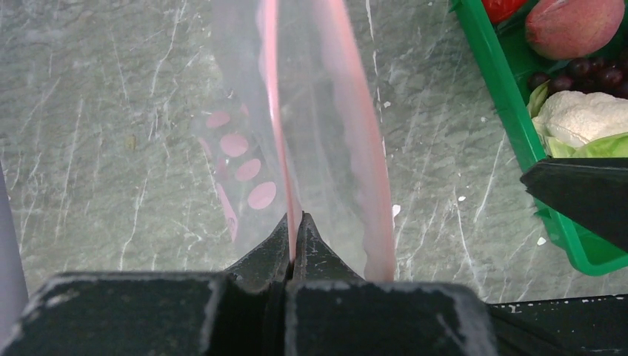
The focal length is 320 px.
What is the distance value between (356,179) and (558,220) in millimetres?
208

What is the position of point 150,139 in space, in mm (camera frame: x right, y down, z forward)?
(-205, -52, 402)

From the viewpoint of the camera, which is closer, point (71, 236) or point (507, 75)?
point (507, 75)

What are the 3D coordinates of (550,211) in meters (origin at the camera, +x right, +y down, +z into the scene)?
(0.241, 0.031, 0.321)

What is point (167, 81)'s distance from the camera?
39.4 centimetres

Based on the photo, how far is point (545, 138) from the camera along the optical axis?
0.997 ft

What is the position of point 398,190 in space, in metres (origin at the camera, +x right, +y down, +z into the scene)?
(0.102, 0.012, 0.383)

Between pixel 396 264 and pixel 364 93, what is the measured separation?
210mm

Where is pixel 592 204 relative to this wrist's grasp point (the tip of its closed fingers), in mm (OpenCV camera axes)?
(95, -10, -49)

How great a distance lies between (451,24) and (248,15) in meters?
0.235

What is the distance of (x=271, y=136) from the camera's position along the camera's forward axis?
0.388 metres

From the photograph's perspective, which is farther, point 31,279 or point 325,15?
point 31,279

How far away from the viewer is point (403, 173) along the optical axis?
38.0 cm

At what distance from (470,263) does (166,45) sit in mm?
456

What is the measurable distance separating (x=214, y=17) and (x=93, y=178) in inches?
10.15

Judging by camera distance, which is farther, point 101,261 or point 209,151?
point 101,261

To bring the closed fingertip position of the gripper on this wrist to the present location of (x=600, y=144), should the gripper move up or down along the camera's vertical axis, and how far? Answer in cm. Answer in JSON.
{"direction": "up", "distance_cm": 4.7}

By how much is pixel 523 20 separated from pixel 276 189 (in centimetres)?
33.8

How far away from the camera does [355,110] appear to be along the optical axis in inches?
14.79

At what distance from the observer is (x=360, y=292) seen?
3.3 cm

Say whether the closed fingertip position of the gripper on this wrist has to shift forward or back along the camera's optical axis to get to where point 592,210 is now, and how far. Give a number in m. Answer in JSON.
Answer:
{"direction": "back", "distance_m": 0.048}

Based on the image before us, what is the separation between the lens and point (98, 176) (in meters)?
0.413

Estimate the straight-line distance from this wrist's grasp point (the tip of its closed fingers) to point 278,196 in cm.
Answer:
24.9

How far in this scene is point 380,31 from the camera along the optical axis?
0.368 meters

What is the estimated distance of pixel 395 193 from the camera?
0.383 meters
